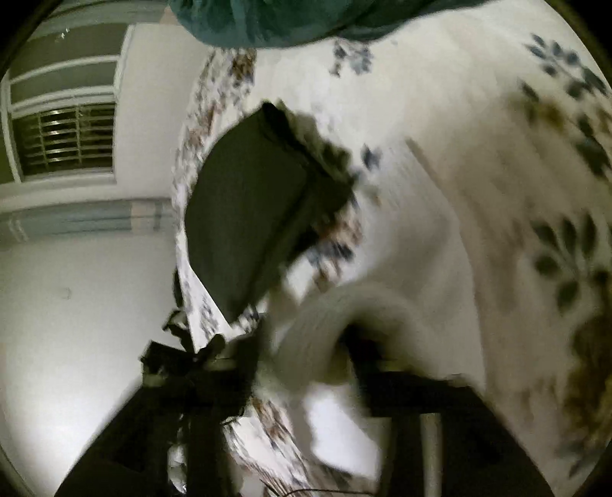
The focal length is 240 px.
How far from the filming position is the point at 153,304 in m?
2.14

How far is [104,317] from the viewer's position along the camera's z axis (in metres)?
1.72

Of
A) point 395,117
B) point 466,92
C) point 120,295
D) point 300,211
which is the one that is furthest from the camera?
point 120,295

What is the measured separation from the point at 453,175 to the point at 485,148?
3.9cm

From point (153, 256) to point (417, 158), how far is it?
2.82 m

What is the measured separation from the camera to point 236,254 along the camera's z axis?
14.28 inches

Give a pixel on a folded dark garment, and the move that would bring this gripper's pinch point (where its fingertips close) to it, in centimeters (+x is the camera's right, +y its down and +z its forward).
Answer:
(249, 222), offset (-7.3, -8.8, 19.7)

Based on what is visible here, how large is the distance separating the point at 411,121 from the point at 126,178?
245.2cm

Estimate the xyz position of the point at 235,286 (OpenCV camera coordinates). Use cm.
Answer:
(-10.9, 4.6, 38.1)

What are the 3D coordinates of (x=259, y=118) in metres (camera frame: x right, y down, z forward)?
(-0.062, -0.215, 0.311)

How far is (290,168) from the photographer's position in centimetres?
26.3

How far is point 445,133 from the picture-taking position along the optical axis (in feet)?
0.49

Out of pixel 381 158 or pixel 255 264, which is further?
pixel 255 264

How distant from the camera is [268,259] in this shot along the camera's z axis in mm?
314

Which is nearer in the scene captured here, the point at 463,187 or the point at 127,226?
the point at 463,187

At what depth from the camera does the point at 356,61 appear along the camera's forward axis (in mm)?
200

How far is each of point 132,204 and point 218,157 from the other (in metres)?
2.30

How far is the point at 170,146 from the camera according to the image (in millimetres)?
1619
